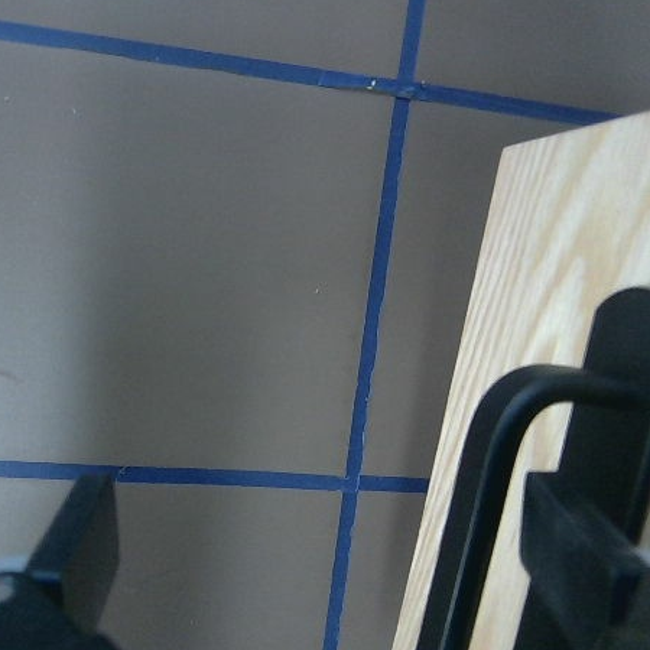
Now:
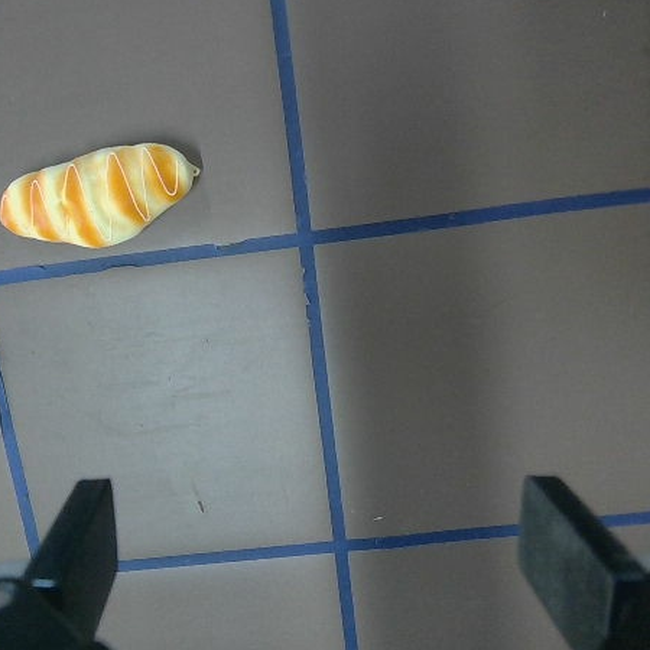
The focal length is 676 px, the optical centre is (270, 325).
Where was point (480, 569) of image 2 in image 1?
out of view
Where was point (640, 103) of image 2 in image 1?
[339, 389]
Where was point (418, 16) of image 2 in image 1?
[117, 247]
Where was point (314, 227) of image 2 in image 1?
out of view
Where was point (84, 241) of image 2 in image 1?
out of view
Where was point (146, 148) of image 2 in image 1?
out of view
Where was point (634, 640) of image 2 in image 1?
on the gripper
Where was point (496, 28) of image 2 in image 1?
[201, 280]
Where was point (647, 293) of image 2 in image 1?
[321, 585]
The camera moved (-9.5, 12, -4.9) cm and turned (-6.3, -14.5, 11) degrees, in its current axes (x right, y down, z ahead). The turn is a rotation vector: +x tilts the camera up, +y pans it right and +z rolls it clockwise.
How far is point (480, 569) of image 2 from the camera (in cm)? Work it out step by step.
Match in image 1: out of view, so can't triangulate
Depth by eye ≈ 52.3 cm
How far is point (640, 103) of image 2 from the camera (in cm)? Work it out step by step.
Match in image 1: (339, 389)
Lens distortion: small
Without the rotation = (339, 389) rotated by (6.3, 14.5, -11) degrees = (524, 284)
Disparity in y = 284 - 103 = 181 px
Pixels from centre = 284 - 325 = -41 px
Depth = (focal length × move down - pixels from centre × move ahead) / disparity = (676 × 12 - (-41) × (-4.9)) / 181 = (8112 - 200.9) / 181 = 7911.1 / 181 = 43.7 cm
